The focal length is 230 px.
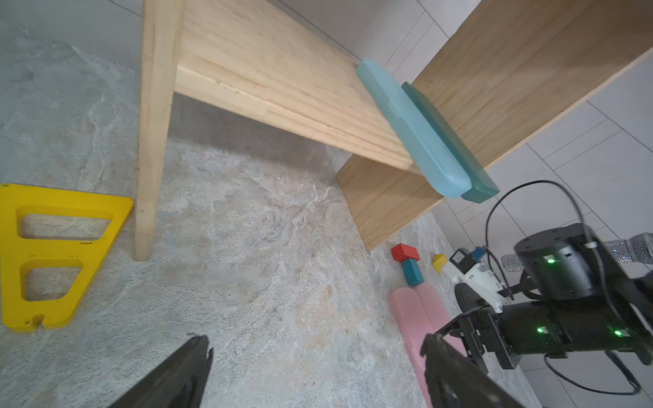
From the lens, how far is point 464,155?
0.972ft

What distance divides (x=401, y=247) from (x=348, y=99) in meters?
0.361

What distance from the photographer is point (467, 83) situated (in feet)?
1.133

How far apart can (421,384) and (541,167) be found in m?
0.629

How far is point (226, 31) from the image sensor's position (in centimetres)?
16.4

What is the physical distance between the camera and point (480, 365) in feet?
1.329

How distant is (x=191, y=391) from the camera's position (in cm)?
8.1

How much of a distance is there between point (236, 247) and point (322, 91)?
218mm

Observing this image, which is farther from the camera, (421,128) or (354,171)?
(354,171)

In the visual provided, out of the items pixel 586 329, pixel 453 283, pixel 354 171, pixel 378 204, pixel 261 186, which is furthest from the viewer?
pixel 453 283

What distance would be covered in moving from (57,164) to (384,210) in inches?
18.32

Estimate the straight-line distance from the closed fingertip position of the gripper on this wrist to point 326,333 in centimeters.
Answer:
25.4

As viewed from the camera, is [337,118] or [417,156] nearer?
[337,118]

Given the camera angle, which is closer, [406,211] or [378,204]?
[406,211]

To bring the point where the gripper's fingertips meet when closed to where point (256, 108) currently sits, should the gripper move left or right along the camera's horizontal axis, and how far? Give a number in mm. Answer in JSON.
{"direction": "left", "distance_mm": 38}

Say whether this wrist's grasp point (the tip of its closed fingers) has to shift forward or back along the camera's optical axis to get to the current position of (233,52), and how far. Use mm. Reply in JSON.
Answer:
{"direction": "forward", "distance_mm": 57}

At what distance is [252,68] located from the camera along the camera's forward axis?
0.155m

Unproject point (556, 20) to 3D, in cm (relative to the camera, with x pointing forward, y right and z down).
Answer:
(27.2, 28.3, -21.6)

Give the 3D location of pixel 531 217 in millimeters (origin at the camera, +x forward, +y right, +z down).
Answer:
(627, 590, 7)

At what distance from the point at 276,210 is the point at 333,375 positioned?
0.241m

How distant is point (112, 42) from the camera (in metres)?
0.365

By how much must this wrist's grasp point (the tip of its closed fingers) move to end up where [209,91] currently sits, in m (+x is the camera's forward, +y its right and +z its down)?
(0.033, -0.060, -0.115)

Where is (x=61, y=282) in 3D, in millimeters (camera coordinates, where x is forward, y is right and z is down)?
(205, -231, 56)

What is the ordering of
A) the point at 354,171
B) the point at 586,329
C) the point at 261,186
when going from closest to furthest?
the point at 586,329, the point at 261,186, the point at 354,171

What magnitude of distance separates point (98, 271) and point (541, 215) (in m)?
0.905

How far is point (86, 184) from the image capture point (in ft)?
0.844

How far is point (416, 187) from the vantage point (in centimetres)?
39.7
